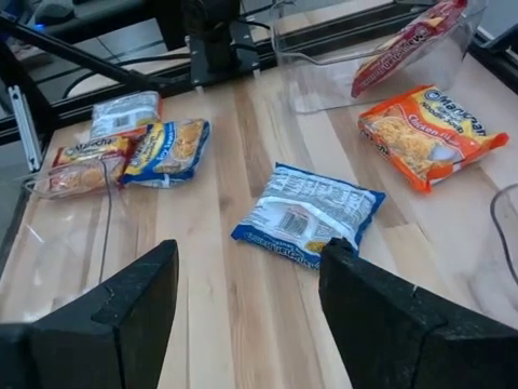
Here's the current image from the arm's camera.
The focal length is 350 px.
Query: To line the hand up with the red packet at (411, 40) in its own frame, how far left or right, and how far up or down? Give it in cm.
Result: Right 23.0 cm / up 8.7 cm
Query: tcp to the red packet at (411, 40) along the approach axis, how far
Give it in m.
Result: 0.376 m
